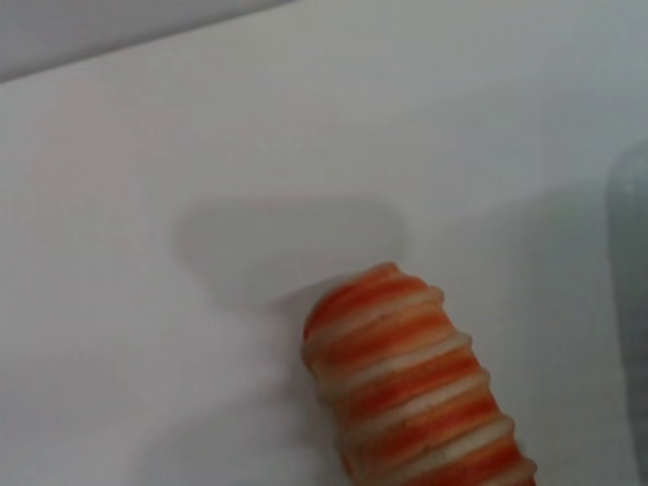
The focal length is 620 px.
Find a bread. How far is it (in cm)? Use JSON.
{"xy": [415, 385], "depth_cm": 21.4}
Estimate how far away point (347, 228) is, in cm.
28.2
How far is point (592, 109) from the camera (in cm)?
30.4
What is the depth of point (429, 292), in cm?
23.4
